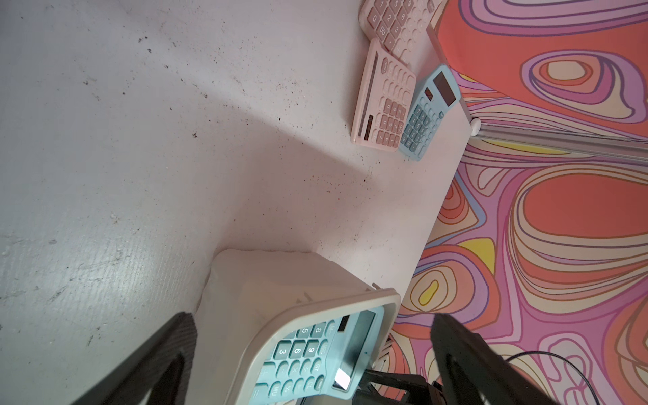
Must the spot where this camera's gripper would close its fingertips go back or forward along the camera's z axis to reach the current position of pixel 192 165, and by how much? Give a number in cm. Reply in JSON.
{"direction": "forward", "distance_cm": 12.0}

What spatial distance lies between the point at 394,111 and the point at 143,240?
35.3 centimetres

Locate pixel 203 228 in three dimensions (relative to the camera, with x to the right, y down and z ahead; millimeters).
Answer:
(-129, 29, 240)

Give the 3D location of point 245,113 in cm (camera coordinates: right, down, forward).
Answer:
(-8.2, -8.2, 23.2)

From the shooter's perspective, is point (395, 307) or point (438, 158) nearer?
point (395, 307)

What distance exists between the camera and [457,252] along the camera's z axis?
2.341 ft

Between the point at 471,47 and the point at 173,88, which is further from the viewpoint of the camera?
the point at 471,47

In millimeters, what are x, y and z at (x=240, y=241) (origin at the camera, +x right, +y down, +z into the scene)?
(-103, 48, 275)

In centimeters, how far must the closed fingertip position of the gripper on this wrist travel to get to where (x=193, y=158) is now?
19.3

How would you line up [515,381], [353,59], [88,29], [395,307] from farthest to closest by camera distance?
1. [353,59]
2. [395,307]
3. [88,29]
4. [515,381]

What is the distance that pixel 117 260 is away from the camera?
0.653ft

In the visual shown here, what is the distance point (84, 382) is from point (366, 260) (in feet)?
1.39

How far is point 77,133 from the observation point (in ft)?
0.53

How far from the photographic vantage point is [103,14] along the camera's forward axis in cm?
15.3

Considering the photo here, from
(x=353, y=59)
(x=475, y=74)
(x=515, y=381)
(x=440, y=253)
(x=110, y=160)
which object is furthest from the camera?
(x=440, y=253)

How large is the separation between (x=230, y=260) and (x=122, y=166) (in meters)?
0.12

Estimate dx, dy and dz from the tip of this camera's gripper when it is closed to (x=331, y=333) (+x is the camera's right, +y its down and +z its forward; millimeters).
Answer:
(6, 88, 155)

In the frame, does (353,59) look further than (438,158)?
No

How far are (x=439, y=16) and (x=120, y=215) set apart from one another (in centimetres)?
53.6

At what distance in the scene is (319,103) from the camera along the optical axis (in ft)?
0.94

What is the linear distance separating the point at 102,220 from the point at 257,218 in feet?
0.45

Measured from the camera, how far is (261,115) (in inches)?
9.58

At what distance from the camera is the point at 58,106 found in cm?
15.2

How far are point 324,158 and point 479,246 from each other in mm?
613

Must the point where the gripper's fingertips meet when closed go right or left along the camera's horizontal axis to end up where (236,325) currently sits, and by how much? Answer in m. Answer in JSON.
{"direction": "left", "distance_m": 0.067}

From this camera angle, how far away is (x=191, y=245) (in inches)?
9.36

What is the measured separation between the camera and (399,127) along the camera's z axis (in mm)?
380
